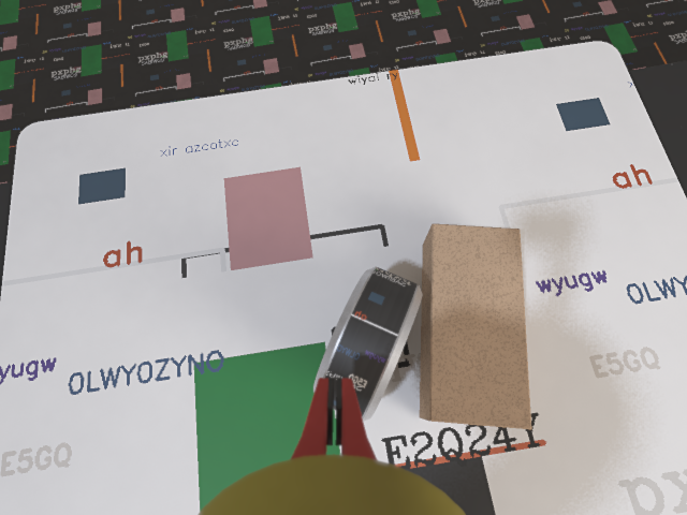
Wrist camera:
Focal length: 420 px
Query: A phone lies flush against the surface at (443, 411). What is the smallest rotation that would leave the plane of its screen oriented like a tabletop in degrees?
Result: roughly 0 deg
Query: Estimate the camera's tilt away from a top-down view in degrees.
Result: roughly 18 deg
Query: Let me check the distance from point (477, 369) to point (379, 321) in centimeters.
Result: roughly 7.5 centimeters
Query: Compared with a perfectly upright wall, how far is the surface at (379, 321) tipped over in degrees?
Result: roughly 82 deg
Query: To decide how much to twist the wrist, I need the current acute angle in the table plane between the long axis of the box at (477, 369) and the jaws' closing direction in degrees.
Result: roughly 86 deg
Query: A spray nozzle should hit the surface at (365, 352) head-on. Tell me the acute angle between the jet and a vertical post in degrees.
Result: roughly 13 deg
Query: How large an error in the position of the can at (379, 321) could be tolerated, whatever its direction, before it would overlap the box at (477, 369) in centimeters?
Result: roughly 0.7 centimeters
